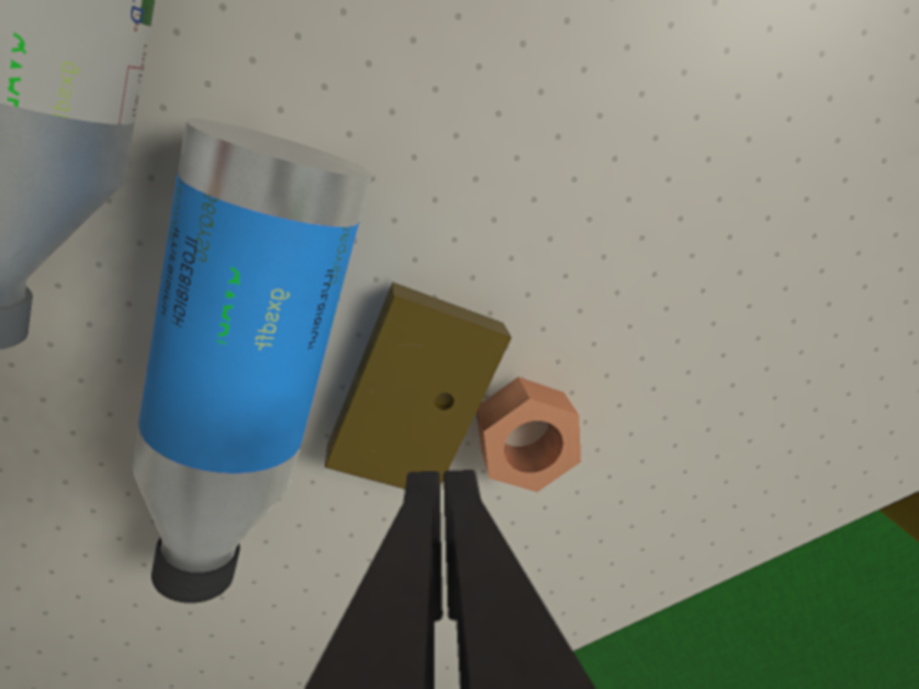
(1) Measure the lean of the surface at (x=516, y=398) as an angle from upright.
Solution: Approximately 1 deg.
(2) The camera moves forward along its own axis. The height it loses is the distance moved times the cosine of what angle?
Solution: Approximately 24 deg.
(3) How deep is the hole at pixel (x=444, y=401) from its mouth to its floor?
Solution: Approximately 0.5 cm.
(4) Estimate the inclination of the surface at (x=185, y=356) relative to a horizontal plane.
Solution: Approximately 26 deg.
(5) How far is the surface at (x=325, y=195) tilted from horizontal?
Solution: Approximately 36 deg.
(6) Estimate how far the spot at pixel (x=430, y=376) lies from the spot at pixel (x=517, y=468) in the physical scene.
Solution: Approximately 5.5 cm.
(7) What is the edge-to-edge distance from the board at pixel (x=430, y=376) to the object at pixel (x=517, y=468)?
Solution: Approximately 0.5 cm.
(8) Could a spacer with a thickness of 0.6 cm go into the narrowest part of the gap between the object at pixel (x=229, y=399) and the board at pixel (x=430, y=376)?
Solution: Yes.
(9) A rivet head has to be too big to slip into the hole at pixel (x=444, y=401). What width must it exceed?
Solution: Approximately 0.8 cm.
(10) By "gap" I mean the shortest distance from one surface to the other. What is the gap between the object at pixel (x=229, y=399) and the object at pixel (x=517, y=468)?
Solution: Approximately 6.7 cm.
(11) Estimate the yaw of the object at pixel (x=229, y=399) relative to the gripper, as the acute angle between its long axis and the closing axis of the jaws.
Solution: Approximately 71 deg.
